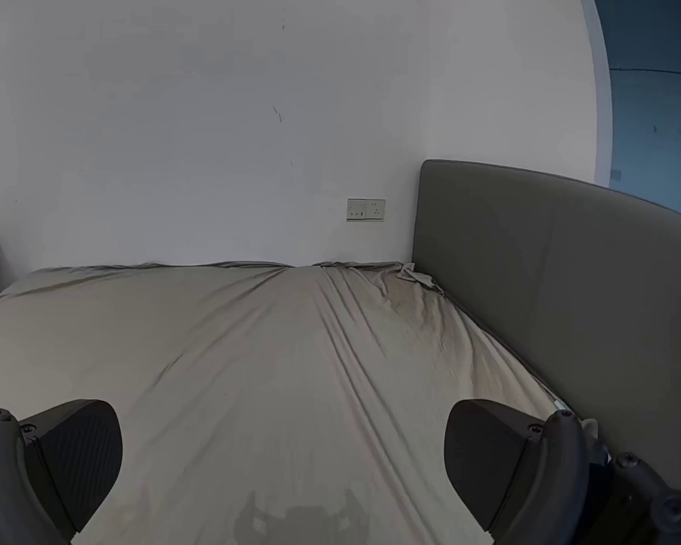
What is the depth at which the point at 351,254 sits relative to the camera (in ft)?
2.745

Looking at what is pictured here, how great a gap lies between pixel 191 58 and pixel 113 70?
0.208 meters

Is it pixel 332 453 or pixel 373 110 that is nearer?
pixel 332 453

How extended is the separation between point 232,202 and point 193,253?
183 millimetres

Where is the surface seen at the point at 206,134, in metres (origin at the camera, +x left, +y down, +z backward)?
(0.305, -0.332, -0.585)

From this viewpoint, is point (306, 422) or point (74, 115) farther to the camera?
point (74, 115)

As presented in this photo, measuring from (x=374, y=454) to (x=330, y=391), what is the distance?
0.400 feet

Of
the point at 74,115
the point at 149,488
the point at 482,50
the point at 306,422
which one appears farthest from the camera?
the point at 482,50

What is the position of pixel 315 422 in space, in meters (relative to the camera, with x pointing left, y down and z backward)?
(0.027, 0.208, -0.369)

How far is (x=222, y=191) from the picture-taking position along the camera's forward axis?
2.164 ft

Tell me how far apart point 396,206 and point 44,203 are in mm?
1031

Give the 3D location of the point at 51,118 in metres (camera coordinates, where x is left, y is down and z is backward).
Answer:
(0.732, -0.419, -0.417)

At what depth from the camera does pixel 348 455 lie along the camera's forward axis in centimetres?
32.9

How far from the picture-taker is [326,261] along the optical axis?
0.826 m

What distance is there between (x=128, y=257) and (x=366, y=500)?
0.805 m

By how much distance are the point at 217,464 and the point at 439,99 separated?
2.904ft

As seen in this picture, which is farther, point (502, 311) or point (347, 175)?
point (347, 175)

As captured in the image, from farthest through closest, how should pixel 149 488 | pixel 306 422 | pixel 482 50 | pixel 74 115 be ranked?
pixel 482 50 → pixel 74 115 → pixel 306 422 → pixel 149 488

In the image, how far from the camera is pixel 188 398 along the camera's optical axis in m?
0.367

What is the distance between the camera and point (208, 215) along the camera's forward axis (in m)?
0.679

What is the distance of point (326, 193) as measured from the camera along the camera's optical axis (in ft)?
2.395

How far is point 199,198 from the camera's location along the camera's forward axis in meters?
0.652

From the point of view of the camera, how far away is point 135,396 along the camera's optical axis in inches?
13.54
